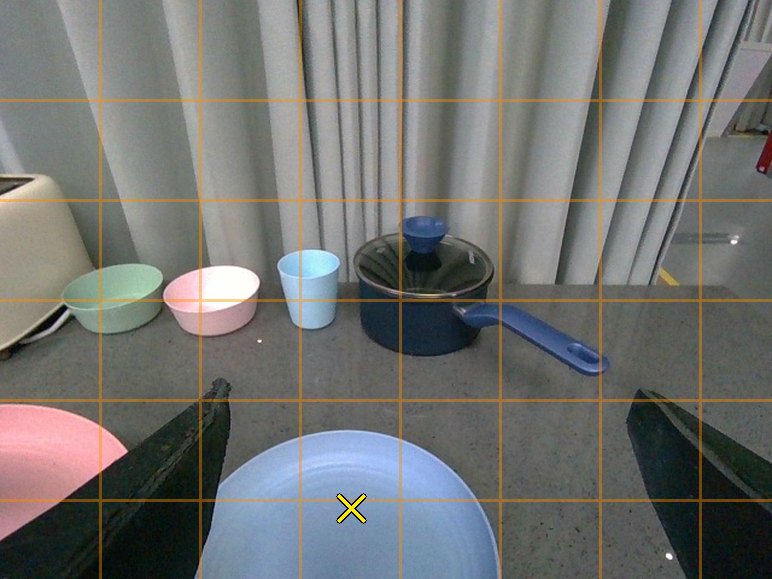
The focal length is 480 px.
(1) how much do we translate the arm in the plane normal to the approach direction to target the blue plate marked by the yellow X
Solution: 3.7 cm to the left / 27.5 cm down
